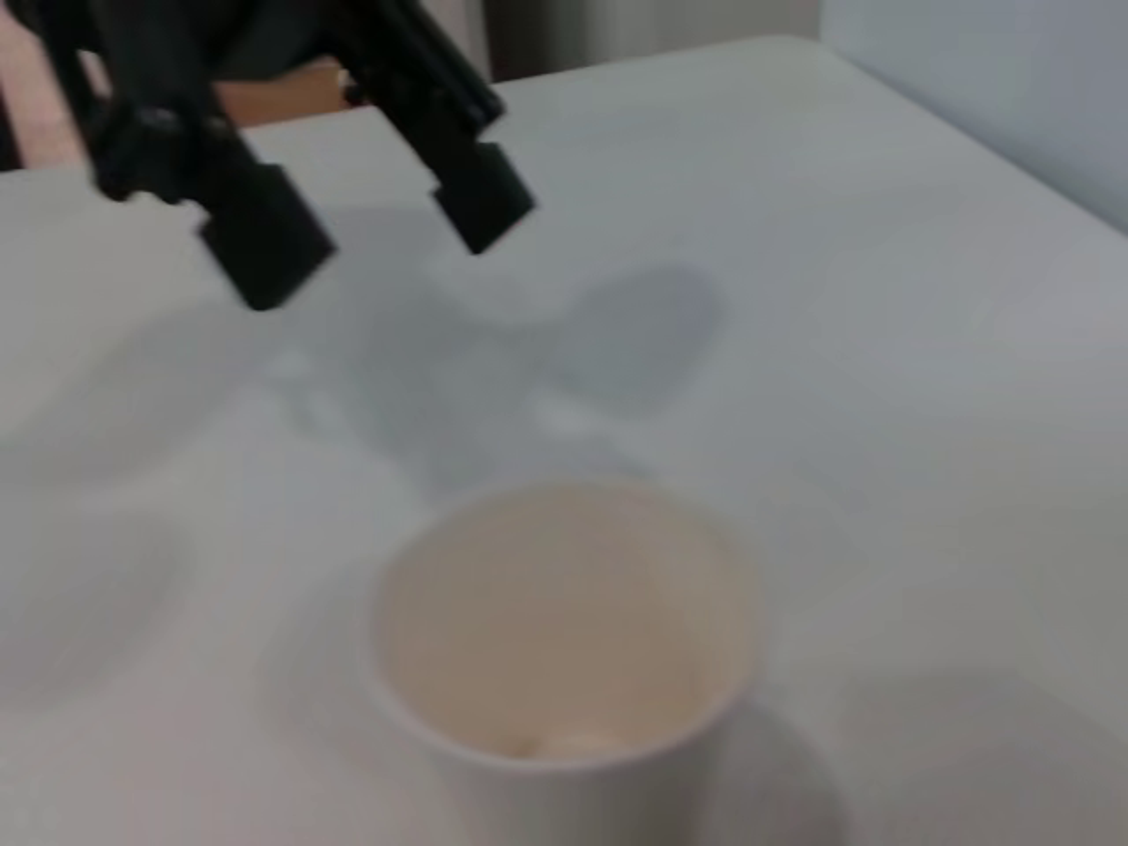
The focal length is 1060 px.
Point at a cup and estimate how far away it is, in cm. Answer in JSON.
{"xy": [557, 638], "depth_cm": 25.0}
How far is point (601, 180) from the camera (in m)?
0.53
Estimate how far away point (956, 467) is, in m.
0.35
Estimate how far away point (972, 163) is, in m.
0.53
